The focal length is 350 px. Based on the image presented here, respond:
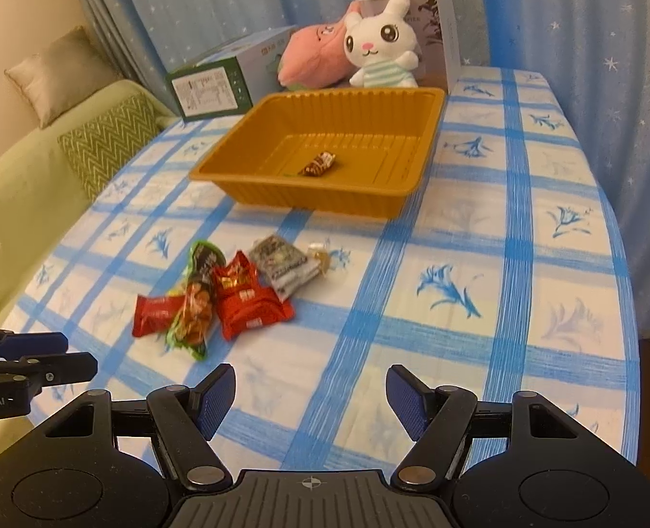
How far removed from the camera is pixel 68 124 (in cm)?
111.4

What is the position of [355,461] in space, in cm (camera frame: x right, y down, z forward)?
(2.2, 13.2, 21.6)

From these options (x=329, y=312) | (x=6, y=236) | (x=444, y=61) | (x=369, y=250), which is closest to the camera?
(x=329, y=312)

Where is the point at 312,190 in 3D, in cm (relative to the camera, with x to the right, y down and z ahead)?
(-1.2, -7.5, 36.3)

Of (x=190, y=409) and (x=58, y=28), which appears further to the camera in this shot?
(x=58, y=28)

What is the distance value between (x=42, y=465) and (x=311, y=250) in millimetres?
315

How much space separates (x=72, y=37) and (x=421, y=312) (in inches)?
74.25

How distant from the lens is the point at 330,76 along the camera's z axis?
2.068 feet

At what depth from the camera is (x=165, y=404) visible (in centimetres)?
7.9

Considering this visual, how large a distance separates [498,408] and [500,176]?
0.36 metres

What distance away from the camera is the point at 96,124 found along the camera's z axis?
3.752 ft

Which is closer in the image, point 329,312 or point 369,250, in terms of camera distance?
point 329,312

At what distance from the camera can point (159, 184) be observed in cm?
55.6

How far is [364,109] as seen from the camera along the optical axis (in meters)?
0.46

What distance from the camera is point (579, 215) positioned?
12.26 inches

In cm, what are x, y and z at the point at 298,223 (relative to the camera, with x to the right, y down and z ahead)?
(-2.9, -4.5, 39.9)

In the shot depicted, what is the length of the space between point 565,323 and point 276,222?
316 millimetres

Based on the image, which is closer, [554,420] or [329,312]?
[554,420]

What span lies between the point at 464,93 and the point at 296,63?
30.4 cm

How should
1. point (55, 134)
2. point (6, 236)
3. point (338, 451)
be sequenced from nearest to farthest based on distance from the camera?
1. point (338, 451)
2. point (6, 236)
3. point (55, 134)

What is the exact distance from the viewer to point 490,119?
1.522 feet

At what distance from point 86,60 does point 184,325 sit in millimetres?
1623

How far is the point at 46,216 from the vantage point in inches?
43.94
